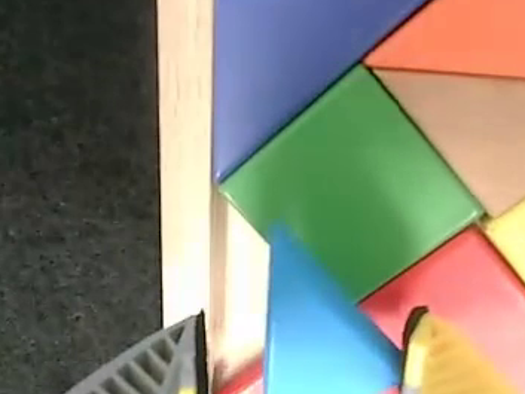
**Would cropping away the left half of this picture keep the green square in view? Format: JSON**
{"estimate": "yes"}

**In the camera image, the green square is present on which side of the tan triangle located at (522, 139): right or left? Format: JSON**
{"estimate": "left"}

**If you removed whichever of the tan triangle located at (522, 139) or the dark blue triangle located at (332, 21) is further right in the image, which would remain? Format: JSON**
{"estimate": "the dark blue triangle"}

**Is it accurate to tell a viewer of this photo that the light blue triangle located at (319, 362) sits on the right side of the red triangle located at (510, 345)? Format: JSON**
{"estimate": "no"}

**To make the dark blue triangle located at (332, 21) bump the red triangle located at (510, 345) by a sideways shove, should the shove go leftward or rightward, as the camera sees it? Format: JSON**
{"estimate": "rightward"}

